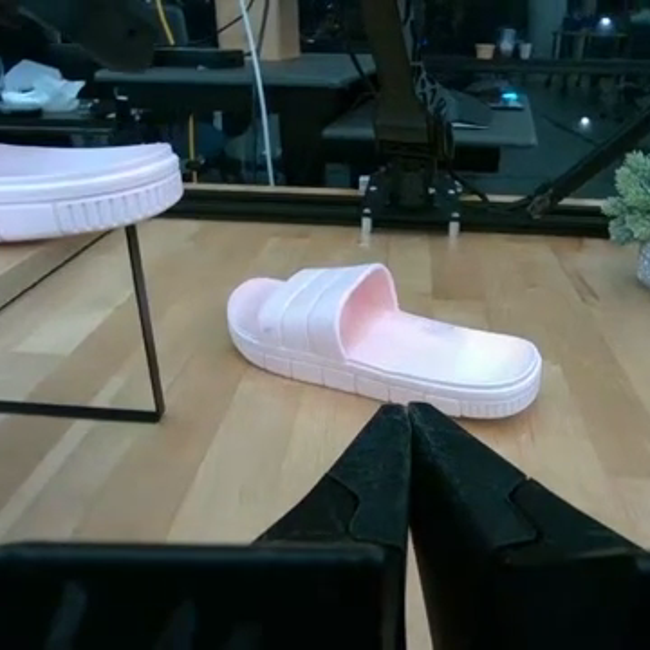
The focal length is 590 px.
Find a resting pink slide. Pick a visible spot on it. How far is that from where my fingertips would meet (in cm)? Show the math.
Where the fingertips would meet: at (398, 433), depth: about 11.0 cm
Resting pink slide: at (322, 325), depth: about 39.6 cm
Forward = object depth - fingertip depth = 39.6 - 11.0 = 28.6 cm
Right of the fingertips: about -2.5 cm
Down from the fingertips: about -2.2 cm
Straight-line distance = sqrt(forward^2 + right^2 + down^2) = sqrt(28.6^2 + (-2.5)^2 + (-2.2)^2) = 28.8 cm
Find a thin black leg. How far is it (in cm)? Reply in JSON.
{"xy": [11, 407], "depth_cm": 38.3}
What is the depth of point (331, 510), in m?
0.065
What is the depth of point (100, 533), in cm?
29.2
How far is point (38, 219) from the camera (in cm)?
23.2
